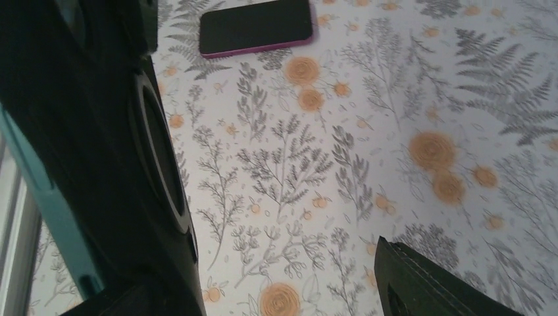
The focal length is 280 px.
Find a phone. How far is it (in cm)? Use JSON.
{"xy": [256, 27], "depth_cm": 35.9}
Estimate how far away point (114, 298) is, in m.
0.06
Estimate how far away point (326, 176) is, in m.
0.30
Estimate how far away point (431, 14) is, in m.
0.35
